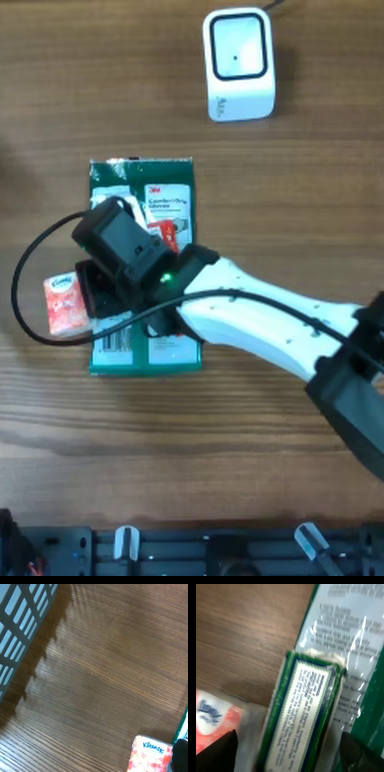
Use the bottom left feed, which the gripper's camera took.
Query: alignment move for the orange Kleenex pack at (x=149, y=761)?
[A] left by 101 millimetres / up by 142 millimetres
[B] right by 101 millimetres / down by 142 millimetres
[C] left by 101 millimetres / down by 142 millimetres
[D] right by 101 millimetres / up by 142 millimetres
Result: B
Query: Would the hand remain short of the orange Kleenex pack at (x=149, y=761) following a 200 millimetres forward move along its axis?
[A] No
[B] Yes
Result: A
